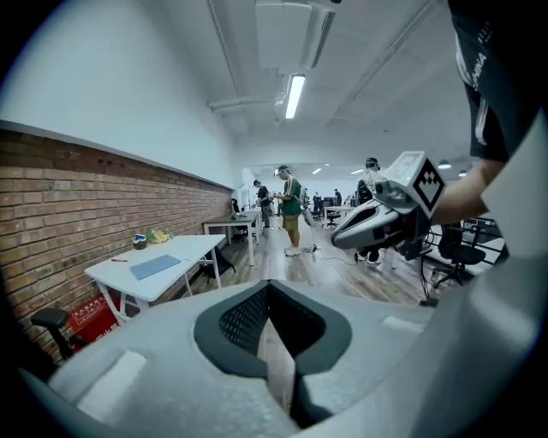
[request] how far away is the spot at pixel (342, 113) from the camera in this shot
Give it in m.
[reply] 2.64 m
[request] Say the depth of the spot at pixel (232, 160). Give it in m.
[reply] 3.35 m
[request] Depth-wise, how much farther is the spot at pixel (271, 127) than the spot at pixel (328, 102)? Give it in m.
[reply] 1.11 m
